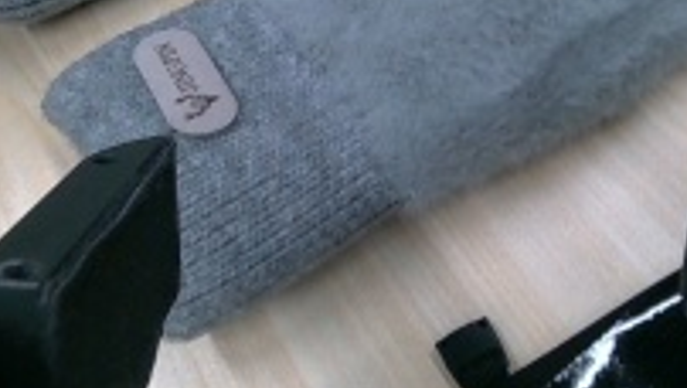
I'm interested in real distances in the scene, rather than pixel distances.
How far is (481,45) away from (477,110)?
1.6cm

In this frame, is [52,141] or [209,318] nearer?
[209,318]

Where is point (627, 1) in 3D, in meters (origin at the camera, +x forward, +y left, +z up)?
(0.174, -0.069, 0.046)

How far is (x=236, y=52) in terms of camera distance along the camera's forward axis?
0.18m

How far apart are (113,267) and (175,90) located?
103mm

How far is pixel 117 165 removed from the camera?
86mm

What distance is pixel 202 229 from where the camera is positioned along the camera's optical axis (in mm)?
159

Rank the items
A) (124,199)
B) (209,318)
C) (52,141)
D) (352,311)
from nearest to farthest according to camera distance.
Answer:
1. (124,199)
2. (209,318)
3. (352,311)
4. (52,141)

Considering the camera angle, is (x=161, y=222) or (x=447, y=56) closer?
(x=161, y=222)

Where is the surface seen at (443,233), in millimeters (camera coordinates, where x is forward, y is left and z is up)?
(188, -25, -10)

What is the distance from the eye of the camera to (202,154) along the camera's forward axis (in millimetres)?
165

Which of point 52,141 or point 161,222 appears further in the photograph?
point 52,141

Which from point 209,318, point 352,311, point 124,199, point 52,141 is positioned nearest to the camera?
point 124,199

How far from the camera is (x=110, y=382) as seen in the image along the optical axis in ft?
0.25

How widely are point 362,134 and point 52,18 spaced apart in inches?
4.83

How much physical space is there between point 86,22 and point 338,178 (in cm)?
11.4

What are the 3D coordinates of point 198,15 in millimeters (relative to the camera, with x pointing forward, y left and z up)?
(190, 38, 47)

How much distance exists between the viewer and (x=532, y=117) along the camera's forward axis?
171 mm

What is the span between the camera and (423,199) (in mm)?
173

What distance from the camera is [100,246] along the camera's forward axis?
73 millimetres

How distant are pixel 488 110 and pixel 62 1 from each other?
0.13 metres

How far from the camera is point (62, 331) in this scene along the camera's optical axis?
0.07 m

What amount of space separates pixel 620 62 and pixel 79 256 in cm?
14.5
